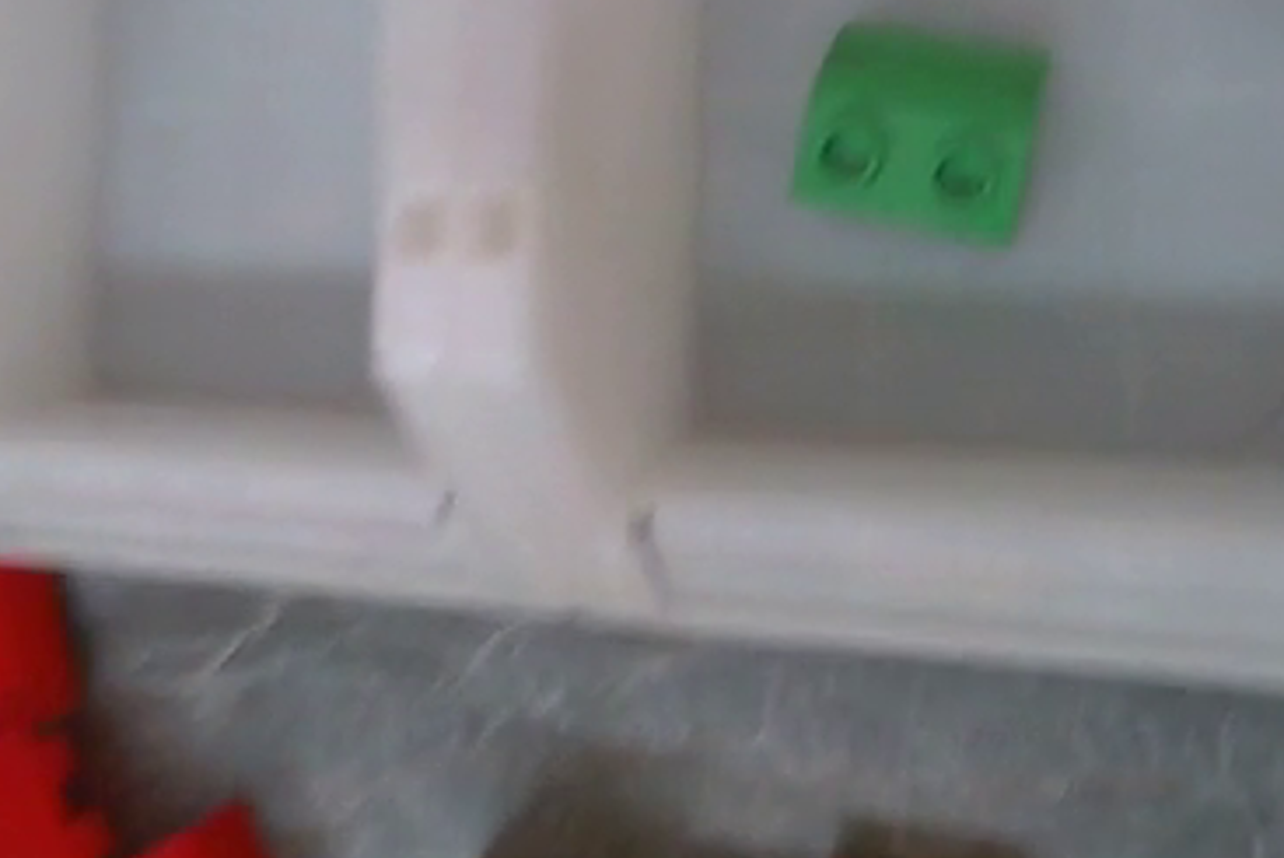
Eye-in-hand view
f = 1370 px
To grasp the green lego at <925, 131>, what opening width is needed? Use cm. 3.2 centimeters.
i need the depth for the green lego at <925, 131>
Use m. 0.191 meters.
